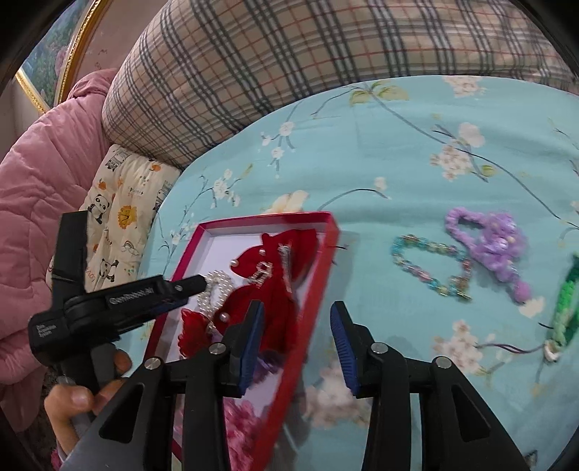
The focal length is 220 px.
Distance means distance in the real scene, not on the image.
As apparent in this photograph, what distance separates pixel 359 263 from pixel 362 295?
0.029 metres

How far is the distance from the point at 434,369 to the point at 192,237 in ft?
1.034

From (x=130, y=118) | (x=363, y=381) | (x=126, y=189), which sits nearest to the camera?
(x=363, y=381)

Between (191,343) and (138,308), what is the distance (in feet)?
0.346

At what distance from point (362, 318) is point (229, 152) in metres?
0.341

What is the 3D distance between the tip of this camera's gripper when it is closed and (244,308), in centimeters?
5.5

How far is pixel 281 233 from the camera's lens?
22.8 centimetres

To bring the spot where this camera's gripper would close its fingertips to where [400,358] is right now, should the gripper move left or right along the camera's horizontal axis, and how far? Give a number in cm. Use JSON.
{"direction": "right", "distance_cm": 3.9}

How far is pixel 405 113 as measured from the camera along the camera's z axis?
200 millimetres

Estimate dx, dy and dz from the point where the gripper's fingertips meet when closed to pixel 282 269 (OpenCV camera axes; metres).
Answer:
(-0.010, -0.020, 0.053)

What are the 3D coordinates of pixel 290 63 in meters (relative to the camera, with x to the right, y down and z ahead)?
(-0.006, -0.277, 0.249)

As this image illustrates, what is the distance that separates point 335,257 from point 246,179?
0.184m

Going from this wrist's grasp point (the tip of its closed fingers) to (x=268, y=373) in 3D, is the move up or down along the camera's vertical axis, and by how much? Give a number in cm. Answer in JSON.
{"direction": "down", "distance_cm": 7.0}

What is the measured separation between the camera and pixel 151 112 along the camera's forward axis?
0.340 metres

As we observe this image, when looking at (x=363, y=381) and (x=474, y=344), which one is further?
(x=474, y=344)

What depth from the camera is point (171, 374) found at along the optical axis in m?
0.065

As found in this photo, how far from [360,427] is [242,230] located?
244mm

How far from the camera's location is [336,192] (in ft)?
0.744

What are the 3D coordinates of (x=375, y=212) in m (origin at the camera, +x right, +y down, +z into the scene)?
(0.076, -0.034, 0.198)

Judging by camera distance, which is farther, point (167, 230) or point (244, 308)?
point (167, 230)

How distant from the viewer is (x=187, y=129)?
38.1 cm

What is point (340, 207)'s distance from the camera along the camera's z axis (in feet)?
0.717

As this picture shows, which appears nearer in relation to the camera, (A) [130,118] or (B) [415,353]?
(B) [415,353]

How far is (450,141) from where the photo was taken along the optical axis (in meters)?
0.171

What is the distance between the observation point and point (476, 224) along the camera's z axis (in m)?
0.144

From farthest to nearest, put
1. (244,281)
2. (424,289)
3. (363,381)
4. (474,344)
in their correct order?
(244,281), (424,289), (474,344), (363,381)

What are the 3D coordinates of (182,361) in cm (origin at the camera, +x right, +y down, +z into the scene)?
(-4.4, 4.4, 7.2)
